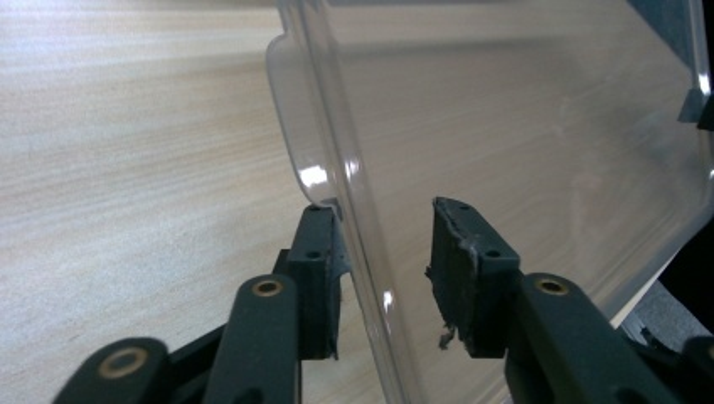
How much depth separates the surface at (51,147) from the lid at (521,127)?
Roughly 126 millimetres farther from the camera.
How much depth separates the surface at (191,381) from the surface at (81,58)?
Roughly 69 millimetres farther from the camera.
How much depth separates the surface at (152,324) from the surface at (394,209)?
Roughly 61 millimetres farther from the camera.
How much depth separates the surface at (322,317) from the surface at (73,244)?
Roughly 30 millimetres farther from the camera.
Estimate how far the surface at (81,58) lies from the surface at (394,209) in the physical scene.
Close to 135 millimetres.
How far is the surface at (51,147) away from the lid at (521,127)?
Somewhere around 243 millimetres.
